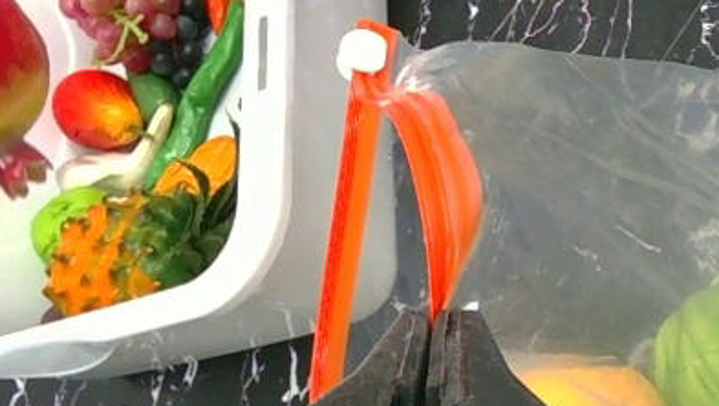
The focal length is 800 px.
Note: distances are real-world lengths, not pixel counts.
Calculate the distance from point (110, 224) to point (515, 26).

25.1 cm

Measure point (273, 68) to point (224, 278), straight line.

8.9 cm

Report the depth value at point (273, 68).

34.0 cm

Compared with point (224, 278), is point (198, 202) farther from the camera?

yes

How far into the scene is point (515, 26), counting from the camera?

45.4 cm

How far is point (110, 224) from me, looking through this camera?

45.7 cm

